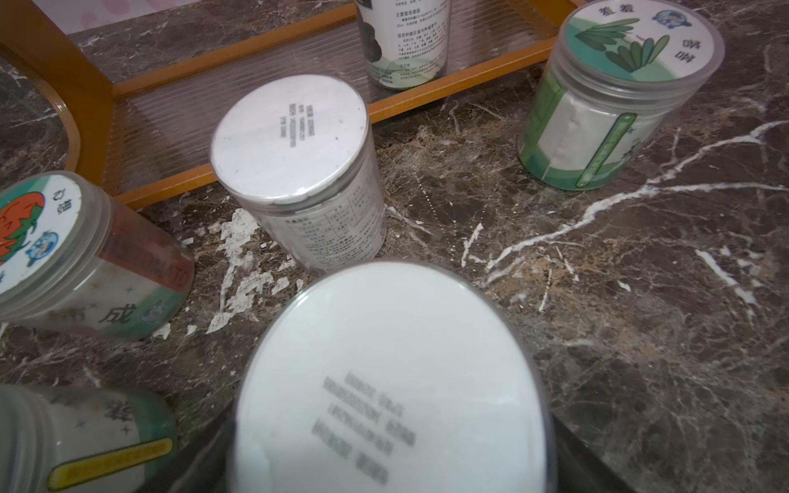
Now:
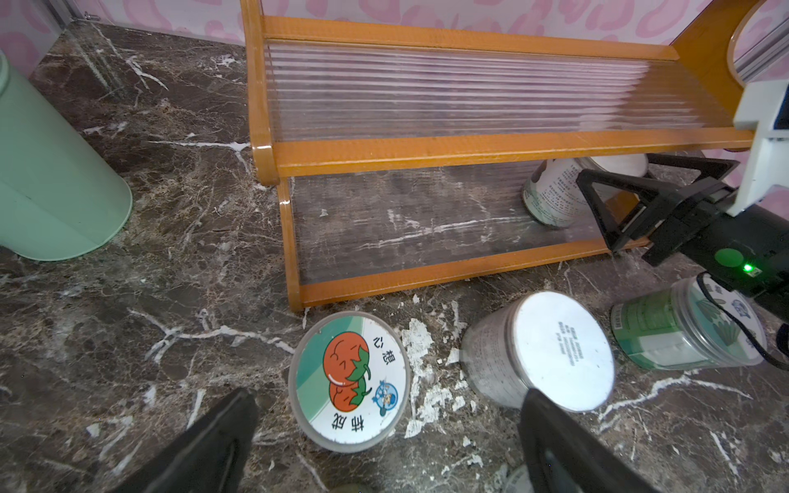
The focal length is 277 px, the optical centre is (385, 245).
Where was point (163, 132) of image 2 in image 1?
[25, 115]
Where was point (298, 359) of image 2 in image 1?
out of view
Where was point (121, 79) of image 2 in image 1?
[1, 87]
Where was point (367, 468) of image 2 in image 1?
[156, 372]
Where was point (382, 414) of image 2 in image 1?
[29, 265]
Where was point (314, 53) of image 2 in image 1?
out of view
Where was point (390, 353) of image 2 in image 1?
[68, 202]
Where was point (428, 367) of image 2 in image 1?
[248, 254]
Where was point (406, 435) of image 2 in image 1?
[208, 330]
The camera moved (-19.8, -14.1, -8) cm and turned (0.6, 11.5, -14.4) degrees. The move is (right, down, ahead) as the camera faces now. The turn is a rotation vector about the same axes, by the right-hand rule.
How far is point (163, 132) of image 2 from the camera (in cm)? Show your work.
Same point in image 1: (25, 115)
Lens distortion: small
With the camera's turn undone = (25, 115) rotated by (-0.6, -11.5, 14.4) degrees = (-106, -51)
Shift in x = -106 - 163 = -269 px
Pixels from centre = -106 - 385 = -491 px
Depth = (focal length · move right - pixels from centre · move ahead) / shift = (277 · (-19.8) - (-491) · (-8)) / (-269) = (-5484.6 - 3928) / (-269) = -9412.6 / (-269) = 35.0 cm
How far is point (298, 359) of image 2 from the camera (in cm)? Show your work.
Same point in image 1: out of view, so can't triangulate
Depth ≈ 18.6 cm
